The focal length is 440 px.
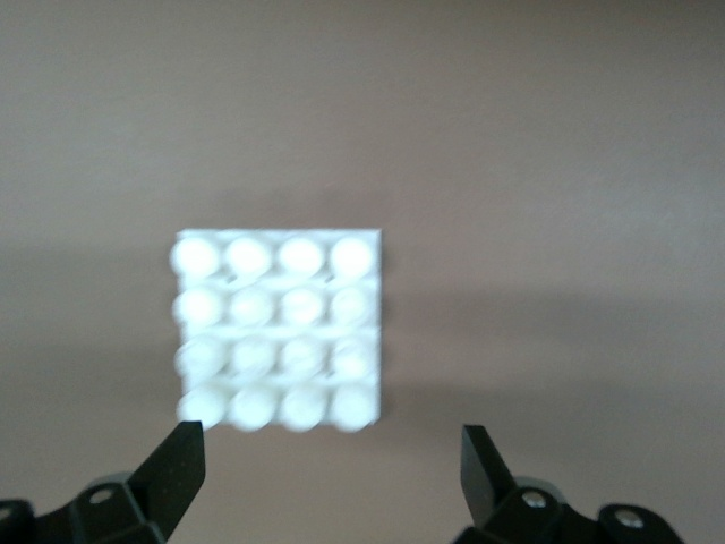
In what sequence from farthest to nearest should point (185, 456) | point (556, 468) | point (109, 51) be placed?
1. point (556, 468)
2. point (109, 51)
3. point (185, 456)

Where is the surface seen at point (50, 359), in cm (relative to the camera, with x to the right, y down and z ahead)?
(-21.2, 5.8, 29.2)

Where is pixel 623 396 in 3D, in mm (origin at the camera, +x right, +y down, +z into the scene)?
(176, 83, 296)

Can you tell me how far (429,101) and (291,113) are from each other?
0.289 feet

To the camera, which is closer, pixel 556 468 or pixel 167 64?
pixel 167 64

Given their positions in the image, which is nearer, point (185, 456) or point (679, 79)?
point (185, 456)

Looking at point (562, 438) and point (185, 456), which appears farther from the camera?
point (562, 438)

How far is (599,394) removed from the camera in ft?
0.970

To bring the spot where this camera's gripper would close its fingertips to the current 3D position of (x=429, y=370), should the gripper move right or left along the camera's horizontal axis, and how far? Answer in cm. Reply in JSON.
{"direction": "right", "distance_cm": 5.4}

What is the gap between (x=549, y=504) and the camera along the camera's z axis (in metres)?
0.101

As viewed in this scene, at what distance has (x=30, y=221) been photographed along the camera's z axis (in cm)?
28.3

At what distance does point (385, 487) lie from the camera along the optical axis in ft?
0.989

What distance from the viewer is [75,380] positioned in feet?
0.962

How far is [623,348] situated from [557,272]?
0.070m

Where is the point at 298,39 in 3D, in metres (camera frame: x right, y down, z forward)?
(-0.042, -0.147, 0.273)

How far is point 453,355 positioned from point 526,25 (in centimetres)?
21.6

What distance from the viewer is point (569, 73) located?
0.907ft

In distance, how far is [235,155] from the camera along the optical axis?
28.1 centimetres

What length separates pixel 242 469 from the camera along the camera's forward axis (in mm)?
300

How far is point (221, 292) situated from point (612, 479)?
0.295 m

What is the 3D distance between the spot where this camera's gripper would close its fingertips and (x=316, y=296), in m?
0.124

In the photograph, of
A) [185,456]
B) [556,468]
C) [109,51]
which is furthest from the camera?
[556,468]

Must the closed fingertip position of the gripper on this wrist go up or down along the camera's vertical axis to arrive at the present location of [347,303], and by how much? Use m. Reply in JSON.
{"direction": "up", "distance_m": 0.042}

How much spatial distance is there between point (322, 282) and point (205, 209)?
9.0 cm

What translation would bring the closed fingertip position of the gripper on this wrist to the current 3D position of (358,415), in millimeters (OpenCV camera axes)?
(6, 31, 118)

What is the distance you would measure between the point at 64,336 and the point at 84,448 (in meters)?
0.079

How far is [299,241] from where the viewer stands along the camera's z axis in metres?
0.267
